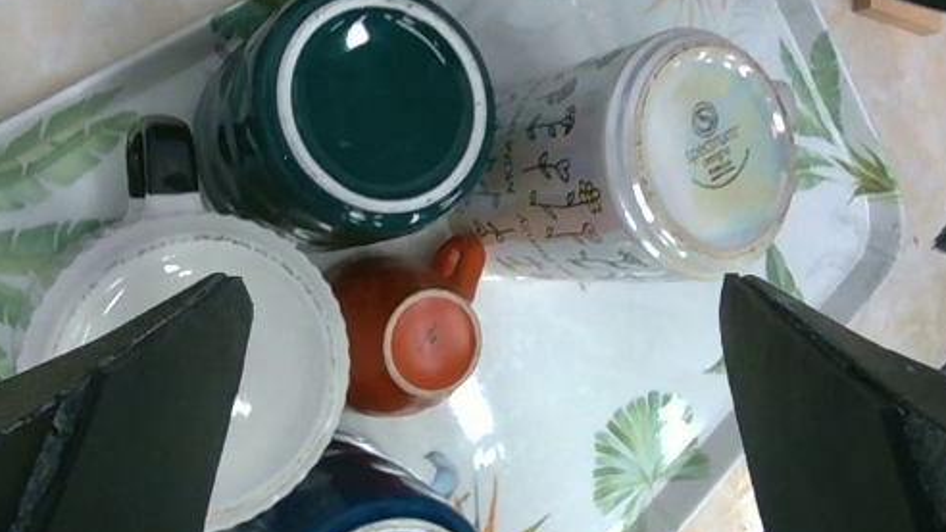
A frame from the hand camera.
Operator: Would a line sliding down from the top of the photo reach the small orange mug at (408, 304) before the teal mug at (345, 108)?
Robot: no
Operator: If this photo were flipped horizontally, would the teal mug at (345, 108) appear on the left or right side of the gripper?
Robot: right
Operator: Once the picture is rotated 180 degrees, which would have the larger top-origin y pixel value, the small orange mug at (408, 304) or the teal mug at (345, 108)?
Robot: the teal mug
